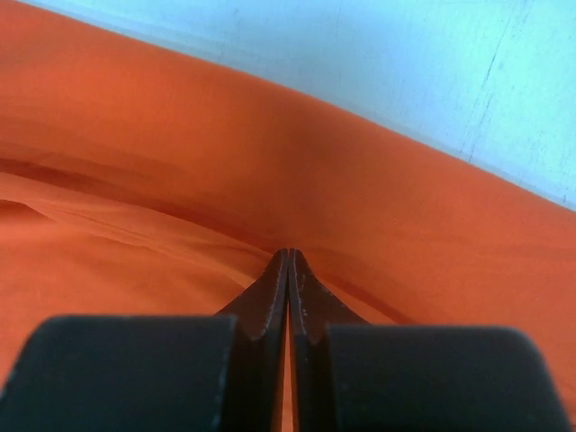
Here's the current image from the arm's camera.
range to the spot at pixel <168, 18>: 15.1 centimeters
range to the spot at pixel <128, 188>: 16.7 centimeters
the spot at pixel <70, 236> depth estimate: 17.6 centimeters
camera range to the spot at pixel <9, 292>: 18.3 centimeters
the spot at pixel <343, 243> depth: 16.2 centimeters
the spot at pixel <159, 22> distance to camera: 15.1 centimeters
